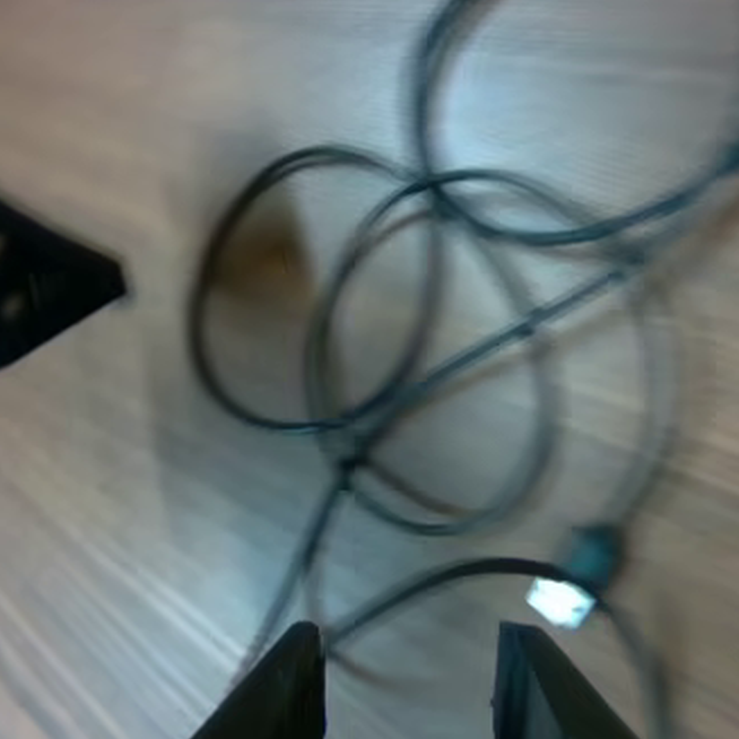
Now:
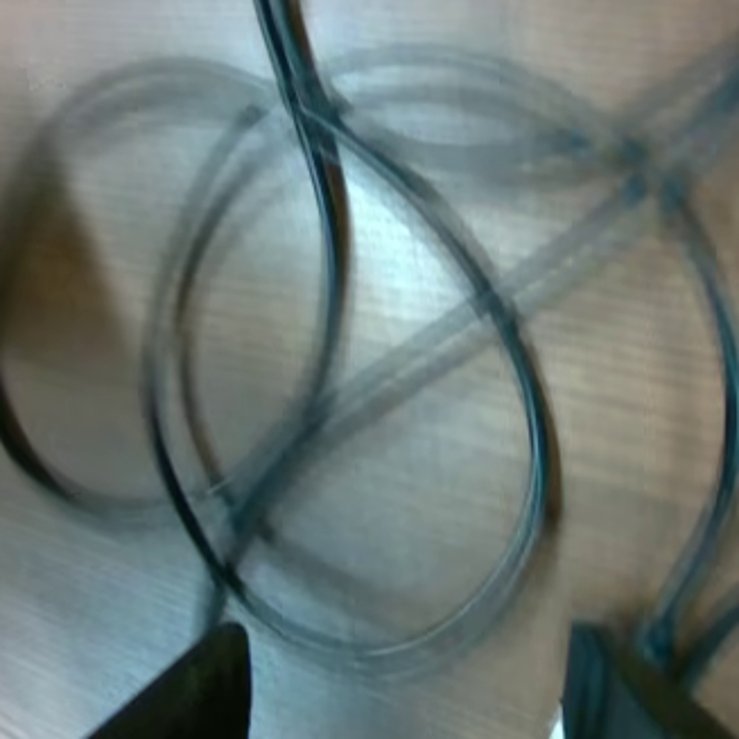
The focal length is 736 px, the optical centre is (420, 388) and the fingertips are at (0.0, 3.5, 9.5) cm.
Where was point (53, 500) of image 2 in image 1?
[233, 420]
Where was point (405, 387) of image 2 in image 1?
[466, 375]
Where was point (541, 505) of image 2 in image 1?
[538, 457]
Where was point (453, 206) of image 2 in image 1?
[512, 265]
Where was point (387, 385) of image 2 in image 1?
[455, 372]
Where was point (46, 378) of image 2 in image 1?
[235, 336]
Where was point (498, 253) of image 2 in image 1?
[534, 297]
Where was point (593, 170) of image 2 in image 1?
[595, 257]
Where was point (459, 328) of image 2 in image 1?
[502, 342]
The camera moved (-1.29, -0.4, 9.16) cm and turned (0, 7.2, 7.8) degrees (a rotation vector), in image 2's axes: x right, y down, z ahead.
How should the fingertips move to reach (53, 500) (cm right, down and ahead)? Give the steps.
Match in image 1: (233, 420)
Lens distortion: small
Without the rotation = (233, 420) rotated by (0, -7.2, -7.8) degrees = (137, 454)
Disparity in x = 137 - 53 = 84 px
Pixels from centre = 137 - 420 = -283 px
Depth = (focal length * move right - pixels from centre * move ahead) / disparity = (736 * (-1.29) - (-283) * 9.16) / 84 = (-949.44 - (-2592.28)) / 84 = 1642.84 / 84 = 19.6 cm
Right of the camera = (x - centre x) * depth / focal length = (53 - 420) * 19.6 / 736 = -9.8 cm
Down from the camera = (y - centre y) * depth / focal length = (500 - 388) * 19.6 / 736 = 3.0 cm
Offset = (right, down, depth) - fingertips = (-9.8, 3.0, 19.6) - (0.0, 3.5, 9.5) = (-9.8, -0.5, 10.1) cm
Between the fingers? no
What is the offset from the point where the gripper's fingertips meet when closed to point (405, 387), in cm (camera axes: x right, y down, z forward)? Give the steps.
Match in image 1: (466, 375)
Lens distortion: small
Without the rotation = (466, 375) rotated by (0, -7.2, -7.8) degrees = (371, 375)
Disparity in x = 371 - 405 = -34 px
Pixels from centre = 371 - 420 = -49 px
Depth = (focal length * move right - pixels from centre * move ahead) / disparity = (736 * (-1.29) - (-49) * 9.16) / (-34) = (-949.44 - (-448.84)) / (-34) = -500.6 / (-34) = 14.7 cm
Right of the camera = (x - centre x) * depth / focal length = (405 - 420) * 14.7 / 736 = -0.3 cm
Down from the camera = (y - centre y) * depth / focal length = (387 - 388) * 14.7 / 736 = 0.0 cm
Offset = (right, down, depth) - fingertips = (-0.3, 0.0, 14.7) - (0.0, 3.5, 9.5) = (-0.3, -3.5, 5.2) cm
Between the fingers? no
